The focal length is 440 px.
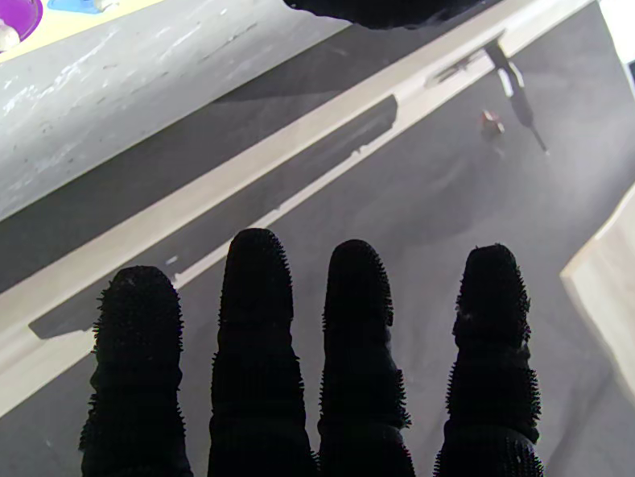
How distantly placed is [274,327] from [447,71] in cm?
78.0

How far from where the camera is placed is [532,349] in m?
0.811

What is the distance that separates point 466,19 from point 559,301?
582 mm

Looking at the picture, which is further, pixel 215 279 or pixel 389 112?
pixel 389 112

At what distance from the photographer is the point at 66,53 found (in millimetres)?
298

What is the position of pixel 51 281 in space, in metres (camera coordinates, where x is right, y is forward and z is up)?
(-0.283, 0.499, -0.047)

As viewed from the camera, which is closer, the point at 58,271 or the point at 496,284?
the point at 496,284

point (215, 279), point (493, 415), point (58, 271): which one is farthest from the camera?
point (215, 279)

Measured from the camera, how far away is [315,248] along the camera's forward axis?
641 mm

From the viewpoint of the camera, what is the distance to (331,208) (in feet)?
2.156

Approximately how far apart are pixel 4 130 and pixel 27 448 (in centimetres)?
32.9

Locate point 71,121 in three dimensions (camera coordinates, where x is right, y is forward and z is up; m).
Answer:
(-0.203, 0.391, 0.097)

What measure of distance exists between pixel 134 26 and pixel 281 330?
293mm

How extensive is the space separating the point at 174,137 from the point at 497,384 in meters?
0.541

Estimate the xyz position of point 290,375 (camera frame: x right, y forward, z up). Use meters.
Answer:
(-0.006, 0.103, -0.032)

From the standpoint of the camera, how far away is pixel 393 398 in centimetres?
10.9

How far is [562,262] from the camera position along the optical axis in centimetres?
87.0

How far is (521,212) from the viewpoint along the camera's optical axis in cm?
82.9

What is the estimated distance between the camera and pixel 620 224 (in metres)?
0.970

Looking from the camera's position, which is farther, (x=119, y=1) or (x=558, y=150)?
(x=558, y=150)

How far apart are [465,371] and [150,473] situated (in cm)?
7.3

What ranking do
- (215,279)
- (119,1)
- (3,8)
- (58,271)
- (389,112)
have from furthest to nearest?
(389,112)
(215,279)
(58,271)
(119,1)
(3,8)

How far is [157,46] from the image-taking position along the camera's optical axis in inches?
14.45
